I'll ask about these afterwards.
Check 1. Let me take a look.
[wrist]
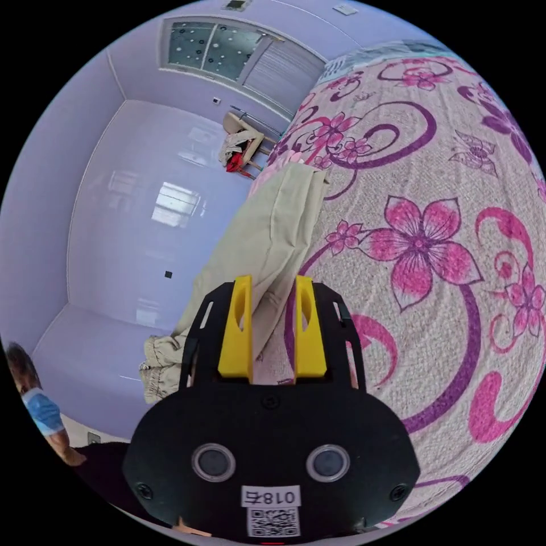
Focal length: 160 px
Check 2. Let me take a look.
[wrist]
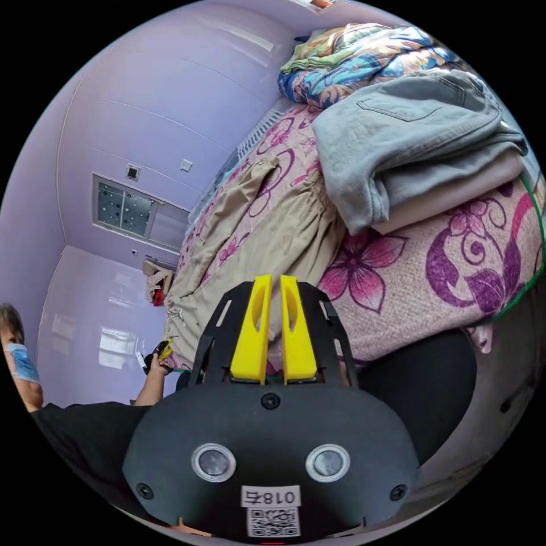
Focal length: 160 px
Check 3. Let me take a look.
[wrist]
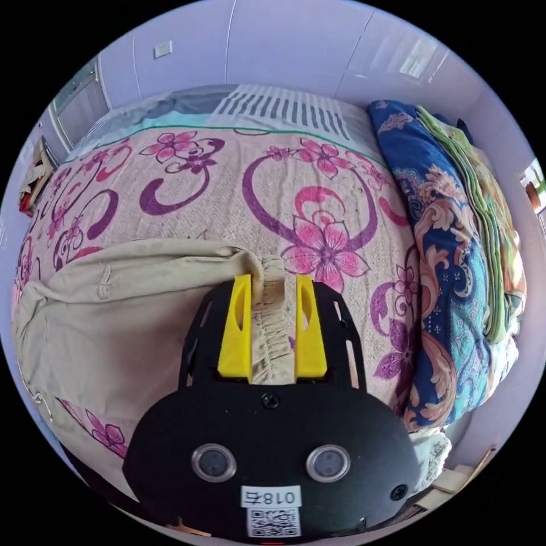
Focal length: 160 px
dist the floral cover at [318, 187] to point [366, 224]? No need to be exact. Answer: 4 inches
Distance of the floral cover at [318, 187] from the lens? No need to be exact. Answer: 9 inches
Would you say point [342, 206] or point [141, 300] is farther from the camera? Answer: point [342, 206]
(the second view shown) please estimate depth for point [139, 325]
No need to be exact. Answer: 70 inches
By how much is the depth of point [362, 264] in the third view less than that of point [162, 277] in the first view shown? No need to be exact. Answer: 62 inches
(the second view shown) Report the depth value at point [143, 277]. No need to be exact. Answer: 83 inches
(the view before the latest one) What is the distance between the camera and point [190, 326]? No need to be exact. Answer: 19 inches
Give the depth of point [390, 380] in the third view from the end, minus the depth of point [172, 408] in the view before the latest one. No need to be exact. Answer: 2 inches
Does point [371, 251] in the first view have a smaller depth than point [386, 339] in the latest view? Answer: yes
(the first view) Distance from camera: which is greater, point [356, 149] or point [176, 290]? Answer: point [176, 290]
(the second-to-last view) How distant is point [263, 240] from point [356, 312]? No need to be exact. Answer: 9 inches
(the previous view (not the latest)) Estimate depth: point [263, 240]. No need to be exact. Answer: 13 inches
